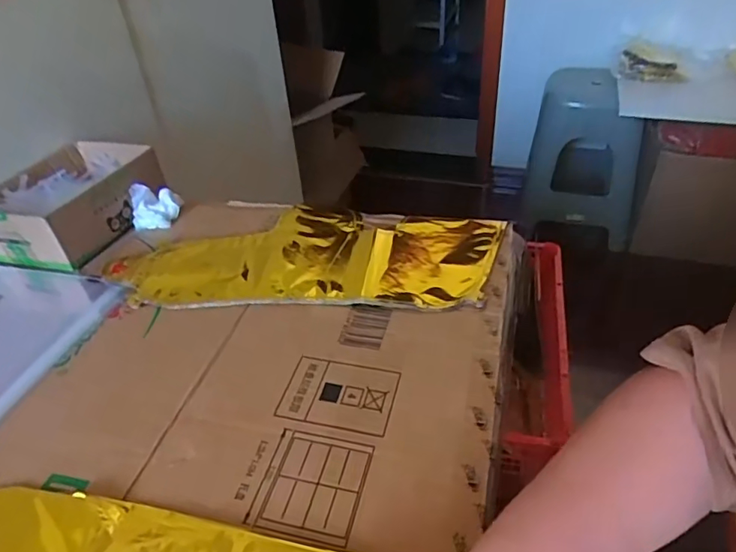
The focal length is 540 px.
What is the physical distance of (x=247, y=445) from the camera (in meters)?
0.406

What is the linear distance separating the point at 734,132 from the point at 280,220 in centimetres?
187.8

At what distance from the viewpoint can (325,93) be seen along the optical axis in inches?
79.50

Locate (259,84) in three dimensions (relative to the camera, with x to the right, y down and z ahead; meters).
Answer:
(-0.265, -0.469, 1.318)

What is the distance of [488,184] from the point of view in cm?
236.3

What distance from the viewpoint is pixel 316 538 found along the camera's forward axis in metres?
0.349

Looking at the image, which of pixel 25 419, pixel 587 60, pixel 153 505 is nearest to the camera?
pixel 153 505

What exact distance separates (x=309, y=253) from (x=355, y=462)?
0.276 m

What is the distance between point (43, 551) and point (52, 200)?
0.437m

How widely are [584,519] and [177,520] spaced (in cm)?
25.7

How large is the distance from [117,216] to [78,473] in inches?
13.36

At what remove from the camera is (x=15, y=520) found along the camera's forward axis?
0.368 metres

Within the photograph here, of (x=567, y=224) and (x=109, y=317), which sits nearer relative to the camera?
(x=109, y=317)

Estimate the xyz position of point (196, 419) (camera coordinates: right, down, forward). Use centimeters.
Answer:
(-13.6, 11.4, 42.8)

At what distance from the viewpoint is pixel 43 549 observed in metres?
0.351

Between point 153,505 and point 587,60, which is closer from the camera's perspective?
point 153,505

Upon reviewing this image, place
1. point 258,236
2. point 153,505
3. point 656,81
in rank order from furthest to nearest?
point 656,81 → point 258,236 → point 153,505

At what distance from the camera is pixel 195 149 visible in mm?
1379

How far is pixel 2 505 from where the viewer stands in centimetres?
37.7

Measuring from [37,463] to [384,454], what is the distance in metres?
0.259

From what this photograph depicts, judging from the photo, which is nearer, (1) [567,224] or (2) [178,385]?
(2) [178,385]

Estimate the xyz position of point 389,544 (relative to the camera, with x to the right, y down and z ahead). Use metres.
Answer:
(0.014, 0.172, 0.343)

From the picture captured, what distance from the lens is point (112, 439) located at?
1.387ft
